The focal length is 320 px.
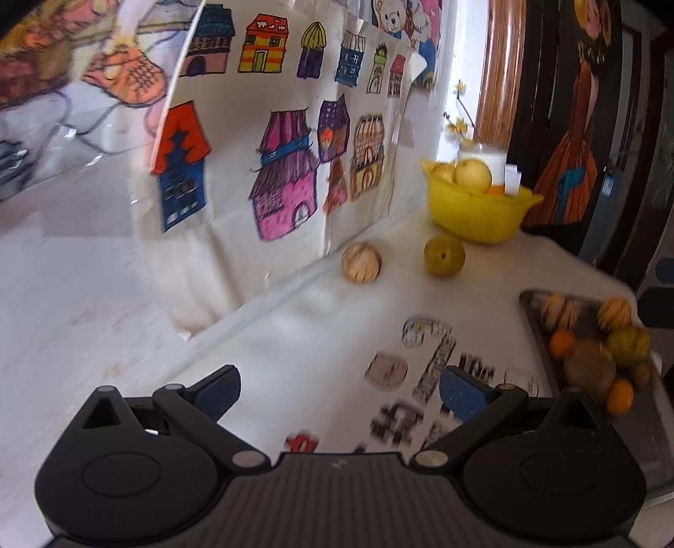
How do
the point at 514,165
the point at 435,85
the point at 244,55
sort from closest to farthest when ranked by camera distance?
the point at 244,55 → the point at 435,85 → the point at 514,165

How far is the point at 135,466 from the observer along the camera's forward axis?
0.049m

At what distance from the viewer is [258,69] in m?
0.169

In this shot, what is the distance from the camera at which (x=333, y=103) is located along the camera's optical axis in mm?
245

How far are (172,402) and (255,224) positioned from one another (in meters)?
0.186

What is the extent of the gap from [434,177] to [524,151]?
1.451 feet

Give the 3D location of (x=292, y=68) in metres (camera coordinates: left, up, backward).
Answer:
(0.035, 0.169, -0.191)

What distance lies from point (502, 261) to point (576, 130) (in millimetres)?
761

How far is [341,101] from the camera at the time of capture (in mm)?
260

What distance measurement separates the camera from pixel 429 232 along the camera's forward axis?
488 mm

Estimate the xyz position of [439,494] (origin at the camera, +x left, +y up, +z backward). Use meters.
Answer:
(-0.019, -0.039, -0.049)

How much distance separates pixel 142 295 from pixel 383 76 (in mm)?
337

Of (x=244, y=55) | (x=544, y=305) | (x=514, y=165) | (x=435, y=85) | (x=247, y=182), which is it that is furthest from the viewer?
(x=514, y=165)

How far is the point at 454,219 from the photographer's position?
455 mm

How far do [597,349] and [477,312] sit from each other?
14.8 centimetres

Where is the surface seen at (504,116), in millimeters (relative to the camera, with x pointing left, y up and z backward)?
(-312, 334, -463)

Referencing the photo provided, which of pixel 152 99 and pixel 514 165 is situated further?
pixel 514 165

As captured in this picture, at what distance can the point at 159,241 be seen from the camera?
6.92 inches

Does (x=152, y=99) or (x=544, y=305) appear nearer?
(x=152, y=99)

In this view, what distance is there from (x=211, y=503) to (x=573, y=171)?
4.086 ft

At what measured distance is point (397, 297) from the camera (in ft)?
1.122

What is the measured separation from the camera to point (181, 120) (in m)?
0.148

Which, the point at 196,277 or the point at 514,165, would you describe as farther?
the point at 514,165
